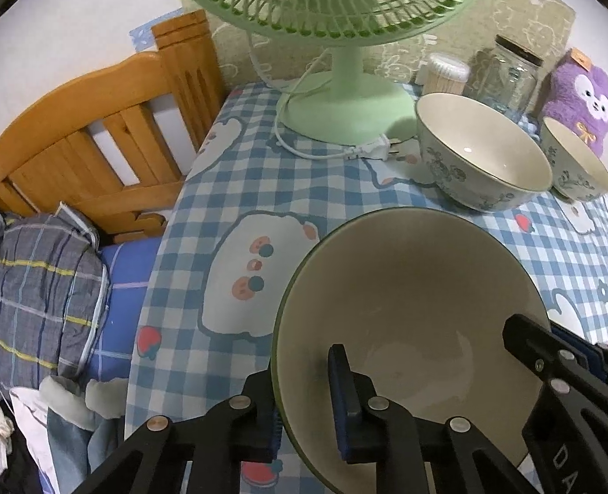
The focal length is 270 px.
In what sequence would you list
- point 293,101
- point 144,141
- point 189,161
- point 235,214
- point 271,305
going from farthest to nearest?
point 189,161 > point 144,141 > point 293,101 > point 235,214 > point 271,305

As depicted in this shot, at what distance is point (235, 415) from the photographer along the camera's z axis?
0.215 ft

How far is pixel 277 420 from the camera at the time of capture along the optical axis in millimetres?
71

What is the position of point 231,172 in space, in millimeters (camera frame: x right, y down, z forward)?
(-66, -69, 237)

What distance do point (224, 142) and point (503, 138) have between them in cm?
27.9

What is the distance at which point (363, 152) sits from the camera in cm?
23.7

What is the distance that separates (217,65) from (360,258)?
0.382 metres

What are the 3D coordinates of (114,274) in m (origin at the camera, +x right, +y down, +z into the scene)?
(-0.452, 0.050, 0.530)

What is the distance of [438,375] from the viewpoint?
0.385 feet

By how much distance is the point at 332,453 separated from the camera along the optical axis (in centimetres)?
7.2

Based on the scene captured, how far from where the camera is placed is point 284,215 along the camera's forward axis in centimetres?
20.6

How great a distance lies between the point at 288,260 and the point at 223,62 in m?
0.345

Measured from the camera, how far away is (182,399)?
134 millimetres

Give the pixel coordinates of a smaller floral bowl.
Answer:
(576,167)

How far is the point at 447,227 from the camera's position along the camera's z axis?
0.377 feet

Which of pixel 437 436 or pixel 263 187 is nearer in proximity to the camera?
pixel 437 436

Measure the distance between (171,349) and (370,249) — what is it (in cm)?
13.8

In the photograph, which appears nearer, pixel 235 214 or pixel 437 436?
pixel 437 436
